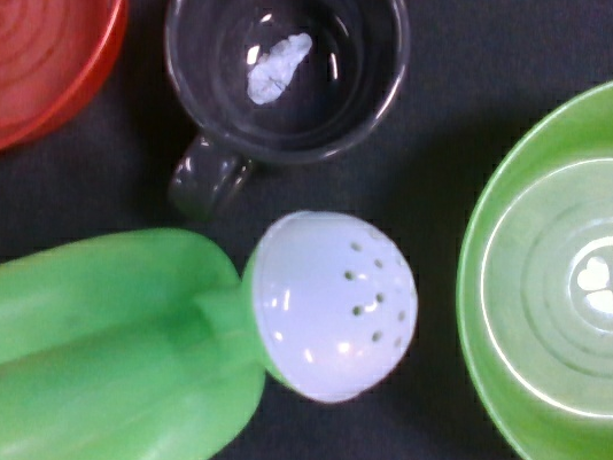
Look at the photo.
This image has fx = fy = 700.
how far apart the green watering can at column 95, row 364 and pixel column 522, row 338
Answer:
15.2 cm.
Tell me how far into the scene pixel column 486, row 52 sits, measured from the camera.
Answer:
23.1 cm.
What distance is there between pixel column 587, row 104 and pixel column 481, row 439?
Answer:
11.0 cm.
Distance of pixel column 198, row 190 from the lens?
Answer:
19.1 cm.
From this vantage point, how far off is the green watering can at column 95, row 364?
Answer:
12.1 cm.
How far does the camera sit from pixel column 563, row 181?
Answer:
23.0 cm.
